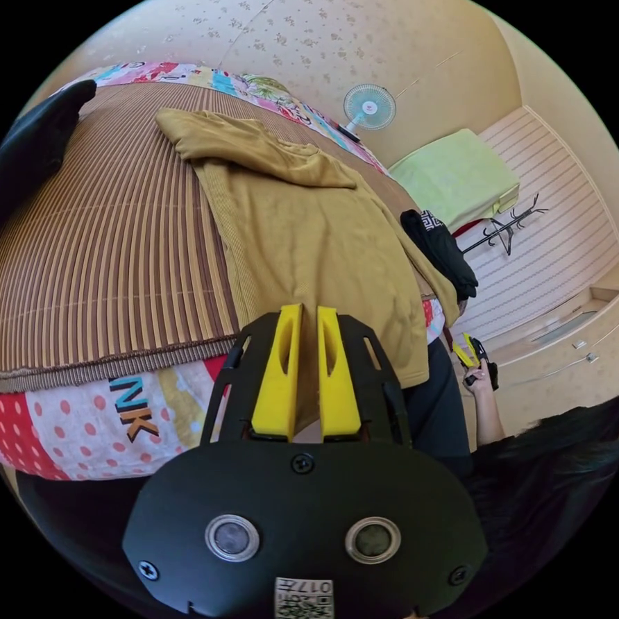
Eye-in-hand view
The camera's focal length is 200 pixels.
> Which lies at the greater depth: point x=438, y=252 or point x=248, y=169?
Point x=438, y=252 is the more distant one.
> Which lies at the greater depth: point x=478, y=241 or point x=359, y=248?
Point x=478, y=241 is the more distant one.
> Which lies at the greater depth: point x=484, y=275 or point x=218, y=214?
Point x=484, y=275 is the more distant one.
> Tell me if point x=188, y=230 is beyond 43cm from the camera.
No
